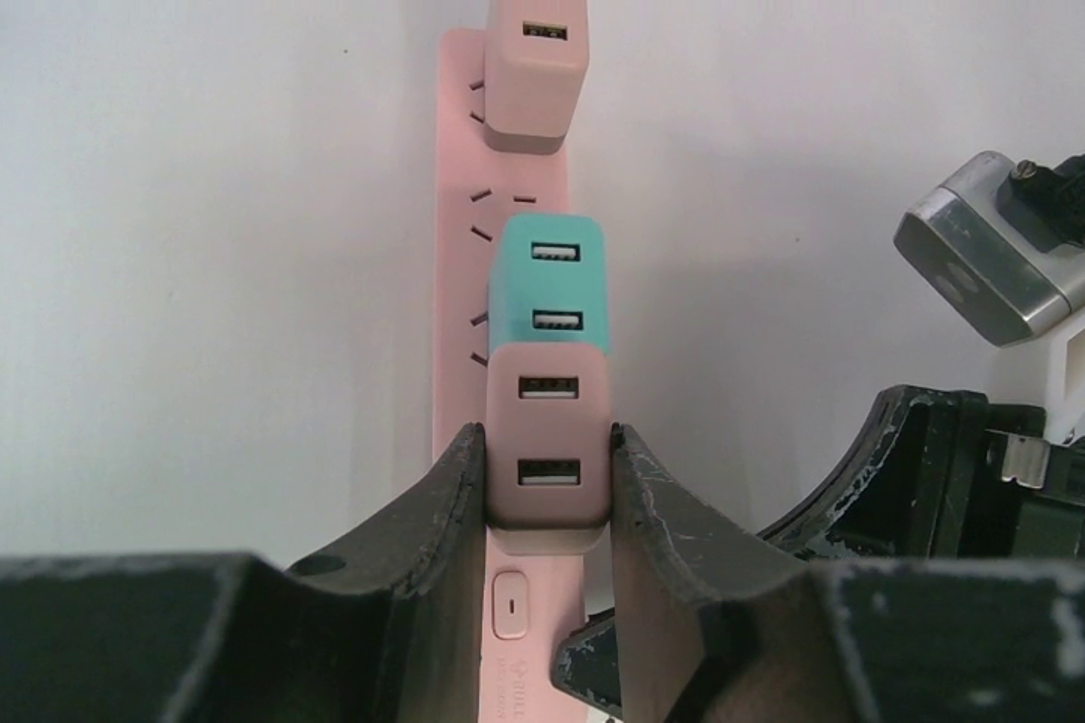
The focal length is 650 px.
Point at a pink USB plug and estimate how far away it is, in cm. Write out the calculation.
Position in the image: (535, 33)
Edges: (484, 77), (583, 77)
Apparent span = 583 - 484 = 99 px
Real span: about 2.9 cm
Distance = focal length * real span / apparent span = 650 * 2.9 / 99 = 19.0 cm
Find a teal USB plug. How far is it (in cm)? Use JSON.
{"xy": [549, 305], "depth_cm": 14.8}
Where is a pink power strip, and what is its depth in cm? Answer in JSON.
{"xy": [496, 184], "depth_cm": 20.0}
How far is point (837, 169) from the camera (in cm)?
27.2
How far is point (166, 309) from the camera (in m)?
0.21
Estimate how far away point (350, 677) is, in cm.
5.0
